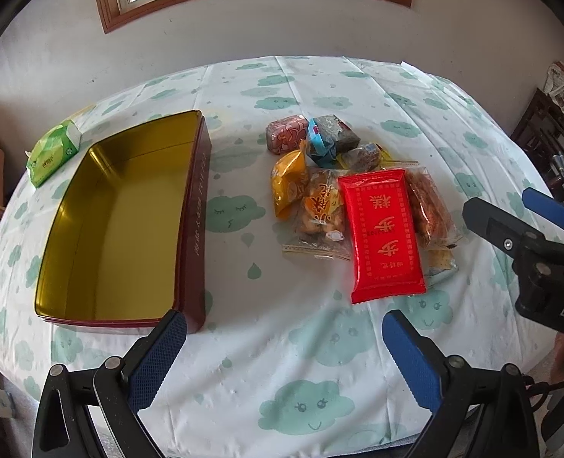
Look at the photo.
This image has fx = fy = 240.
So how far away from us is the spot at pixel (363, 222) in this picture? Give it in centimetres. Answer: Approx. 18.1cm.
For the spot at pixel (373, 335) and the spot at pixel (132, 153), whose distance to the camera is larger? Answer: The spot at pixel (132, 153).
Quick one: depth of the spot at pixel (222, 254)? Give it in centimetres. Answer: Approx. 19.8cm.
Please report the distance between the lens and the spot at pixel (411, 421). Give it in centimetres. Answer: Approx. 11.6cm.
How far into the scene is the spot at pixel (405, 309), counting from the camera? Give it in centimetres. Answer: Approx. 16.7cm.
Find the depth of the spot at pixel (410, 301). Give it in centimetres. Answer: Approx. 17.0cm.
Any idea how far the spot at pixel (363, 222) is from the spot at pixel (410, 301)? Give it in centimetres. Answer: Approx. 8.0cm.
